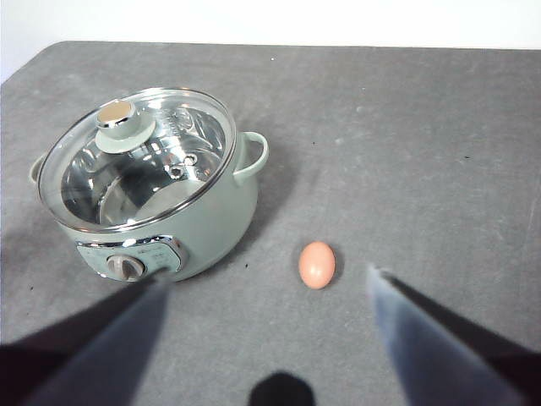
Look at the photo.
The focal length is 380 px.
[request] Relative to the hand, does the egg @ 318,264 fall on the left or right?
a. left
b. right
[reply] b
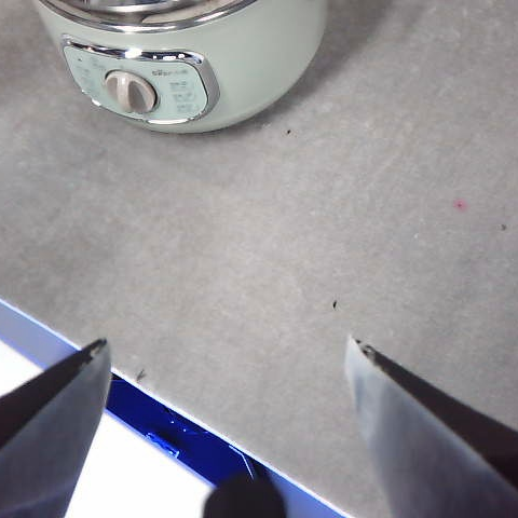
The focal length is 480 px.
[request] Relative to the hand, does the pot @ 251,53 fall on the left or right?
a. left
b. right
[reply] b
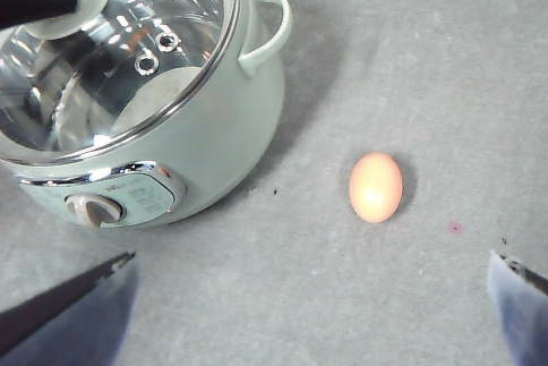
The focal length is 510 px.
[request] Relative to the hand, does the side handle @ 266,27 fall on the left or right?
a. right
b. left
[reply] b
